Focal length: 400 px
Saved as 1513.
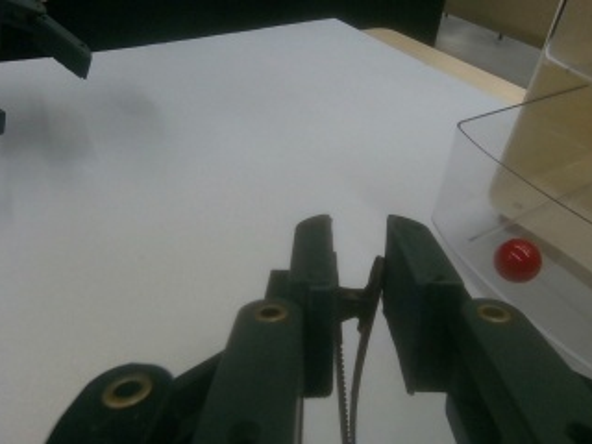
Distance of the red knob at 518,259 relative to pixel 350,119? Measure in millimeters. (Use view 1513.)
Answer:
243
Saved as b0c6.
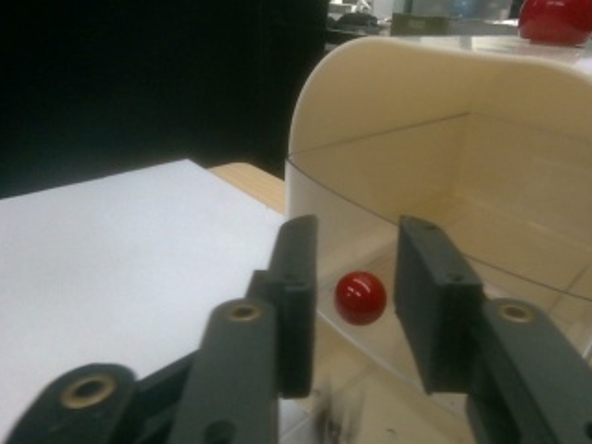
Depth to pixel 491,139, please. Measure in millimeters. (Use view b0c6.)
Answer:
238
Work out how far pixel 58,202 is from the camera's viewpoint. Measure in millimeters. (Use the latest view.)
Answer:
463
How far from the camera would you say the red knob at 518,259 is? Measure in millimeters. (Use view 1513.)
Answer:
140
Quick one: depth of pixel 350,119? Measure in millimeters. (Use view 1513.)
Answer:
357
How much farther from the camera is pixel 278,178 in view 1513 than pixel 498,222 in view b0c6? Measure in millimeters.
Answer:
49
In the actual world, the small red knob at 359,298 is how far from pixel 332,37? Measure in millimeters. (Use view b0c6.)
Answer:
1222
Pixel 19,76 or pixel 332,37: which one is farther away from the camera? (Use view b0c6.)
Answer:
pixel 332,37
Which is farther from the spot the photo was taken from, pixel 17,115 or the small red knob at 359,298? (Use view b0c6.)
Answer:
pixel 17,115
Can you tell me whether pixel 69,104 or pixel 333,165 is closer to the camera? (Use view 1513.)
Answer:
pixel 333,165
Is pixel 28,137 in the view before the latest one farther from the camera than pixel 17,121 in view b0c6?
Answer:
no
